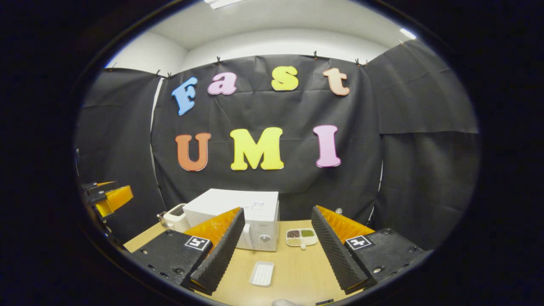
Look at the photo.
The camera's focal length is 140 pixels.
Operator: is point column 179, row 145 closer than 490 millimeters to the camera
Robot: no
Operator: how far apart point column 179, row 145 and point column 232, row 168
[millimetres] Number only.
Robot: 498
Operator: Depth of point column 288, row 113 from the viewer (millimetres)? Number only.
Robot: 888
